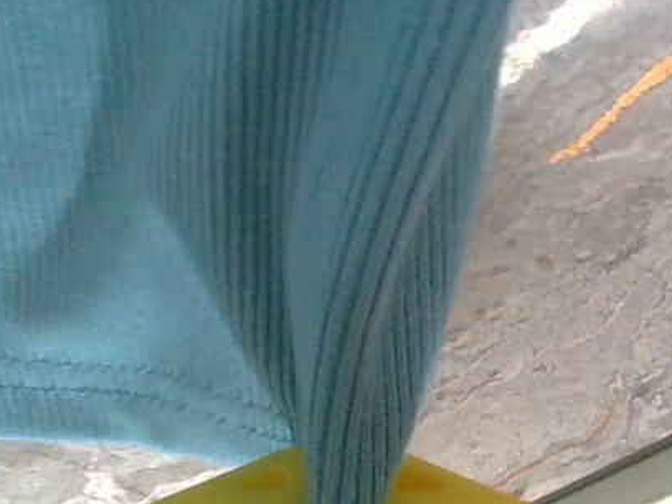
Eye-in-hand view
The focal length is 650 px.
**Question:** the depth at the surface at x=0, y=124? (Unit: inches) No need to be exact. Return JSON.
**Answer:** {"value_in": 3}

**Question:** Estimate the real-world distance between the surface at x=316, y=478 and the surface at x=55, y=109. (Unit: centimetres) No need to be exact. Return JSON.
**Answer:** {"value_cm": 6}

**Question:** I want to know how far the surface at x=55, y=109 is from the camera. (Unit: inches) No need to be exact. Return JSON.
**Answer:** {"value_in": 3}

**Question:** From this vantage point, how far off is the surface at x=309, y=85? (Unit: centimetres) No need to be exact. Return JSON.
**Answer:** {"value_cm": 8}

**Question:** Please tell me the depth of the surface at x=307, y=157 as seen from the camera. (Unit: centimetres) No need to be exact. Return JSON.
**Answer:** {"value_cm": 8}

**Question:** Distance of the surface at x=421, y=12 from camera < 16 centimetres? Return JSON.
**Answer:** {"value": true}

